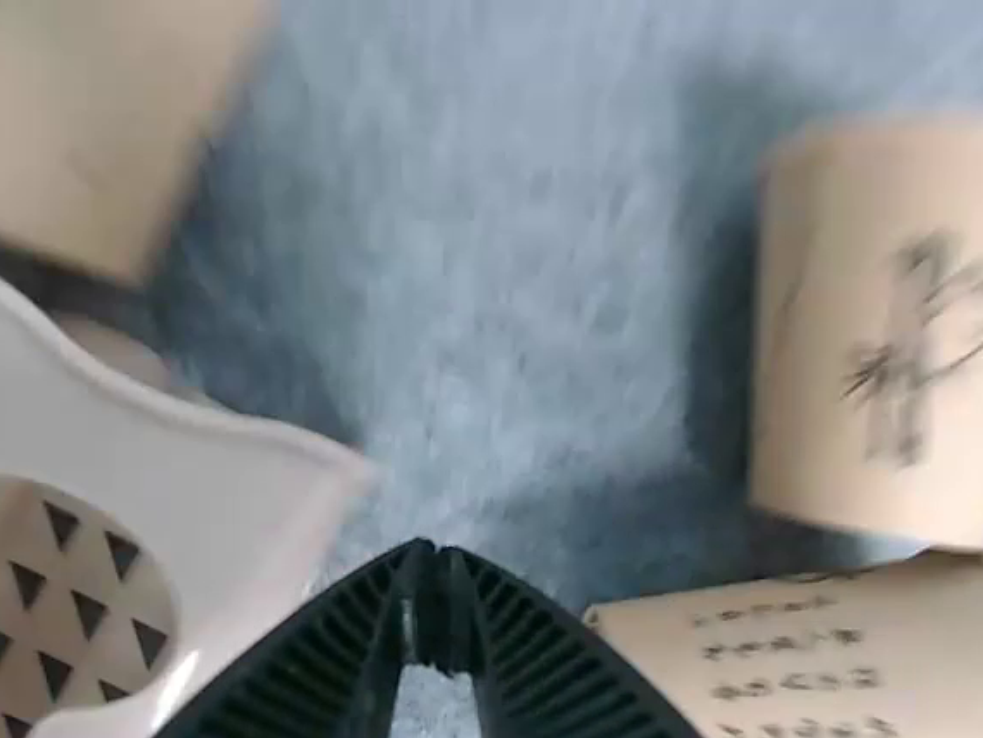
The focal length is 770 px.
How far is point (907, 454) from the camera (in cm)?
17.2
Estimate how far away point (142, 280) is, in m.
0.207
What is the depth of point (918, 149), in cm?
17.1
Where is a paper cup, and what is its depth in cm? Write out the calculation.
Position in the image: (890, 380)
Edge pixels: (884, 531), (901, 121)
Size in pixels = sqrt((901 - 884)^2 + (531 - 121)^2) = 410 px
Physical size: about 9.1 cm
Depth = focal length * physical size / size in pixels = 770 * 9.1 / 410 = 17.1 cm
